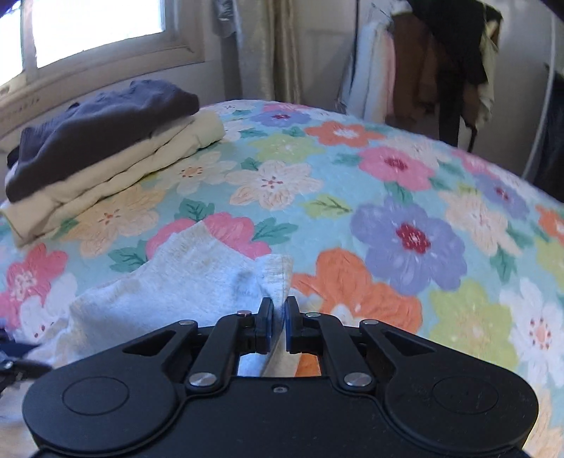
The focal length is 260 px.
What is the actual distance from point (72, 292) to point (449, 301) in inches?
16.64

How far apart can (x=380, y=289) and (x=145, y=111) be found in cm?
43.5

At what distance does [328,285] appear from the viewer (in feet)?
0.82

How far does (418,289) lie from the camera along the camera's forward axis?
242mm

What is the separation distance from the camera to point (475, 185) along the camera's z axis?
1.354 ft

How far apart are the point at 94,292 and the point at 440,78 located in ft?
3.52

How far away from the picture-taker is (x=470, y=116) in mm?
661

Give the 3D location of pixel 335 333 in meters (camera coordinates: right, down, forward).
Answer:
(0.019, 0.030, 0.083)

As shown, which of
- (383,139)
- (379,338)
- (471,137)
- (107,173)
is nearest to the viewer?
(379,338)

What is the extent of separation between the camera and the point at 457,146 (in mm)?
754

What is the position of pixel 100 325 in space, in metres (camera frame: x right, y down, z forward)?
(-0.153, 0.069, 0.179)

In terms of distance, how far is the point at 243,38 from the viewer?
2.968 ft

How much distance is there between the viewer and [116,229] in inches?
12.63

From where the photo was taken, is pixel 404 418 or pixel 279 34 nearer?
pixel 404 418

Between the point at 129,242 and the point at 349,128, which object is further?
the point at 349,128

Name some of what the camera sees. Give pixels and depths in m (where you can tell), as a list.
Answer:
- pale blue garment (176, 282): 0.247 m
- bedspread (405, 211): 0.337 m
- window (88, 28)

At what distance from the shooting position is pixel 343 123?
2.104 feet

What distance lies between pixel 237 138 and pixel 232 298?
42.4 cm
